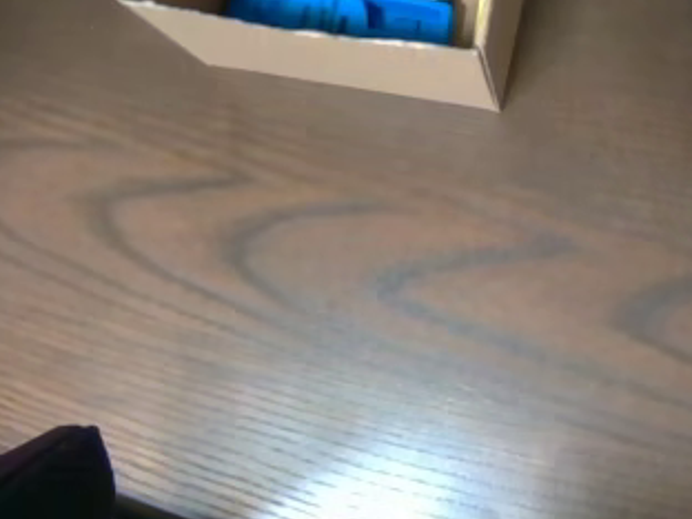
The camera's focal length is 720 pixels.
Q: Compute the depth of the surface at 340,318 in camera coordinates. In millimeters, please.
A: 424 millimeters
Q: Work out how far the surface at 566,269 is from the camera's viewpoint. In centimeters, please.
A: 38.9 centimeters
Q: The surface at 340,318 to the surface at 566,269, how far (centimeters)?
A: 13.2 centimeters
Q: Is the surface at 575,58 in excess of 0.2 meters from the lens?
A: yes
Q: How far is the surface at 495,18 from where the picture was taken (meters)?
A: 0.339 meters
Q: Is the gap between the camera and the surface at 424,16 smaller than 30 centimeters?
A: no
